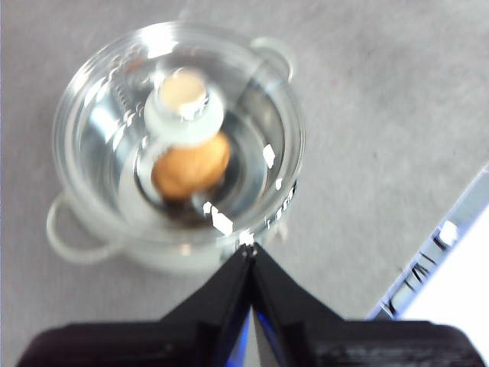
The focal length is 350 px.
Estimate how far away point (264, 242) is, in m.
0.45
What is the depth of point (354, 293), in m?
0.44
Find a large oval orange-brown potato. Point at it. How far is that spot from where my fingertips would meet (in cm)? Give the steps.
Where the fingertips would meet: pixel (250, 254), depth ≈ 13.3 cm
Large oval orange-brown potato: pixel (186, 171), depth ≈ 38.0 cm
Forward = object depth - fingertip depth = 38.0 - 13.3 = 24.7 cm
Right of the fingertips ≈ -7.0 cm
Down from the fingertips ≈ -4.0 cm
Total distance = √(forward² + right² + down²) = √(24.7² + (-7.0)² + (-4.0)²) = 26.0 cm
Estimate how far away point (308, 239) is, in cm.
46.3
